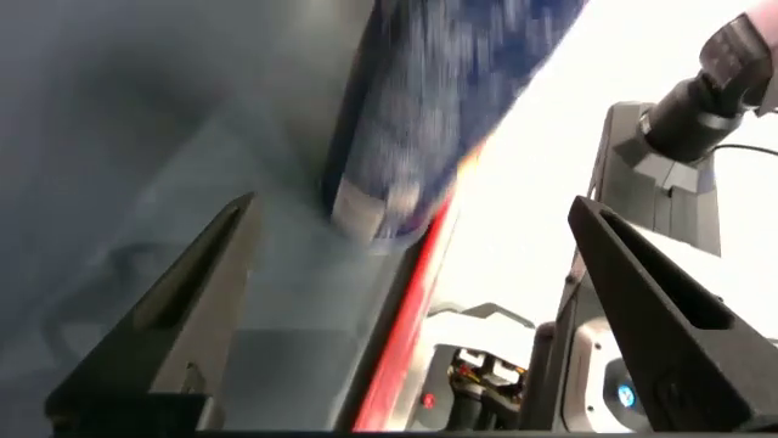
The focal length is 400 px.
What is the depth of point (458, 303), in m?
1.108
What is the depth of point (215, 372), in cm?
9.0
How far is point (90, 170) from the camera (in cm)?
20.1
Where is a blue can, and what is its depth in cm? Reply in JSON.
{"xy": [452, 54], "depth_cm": 11.3}
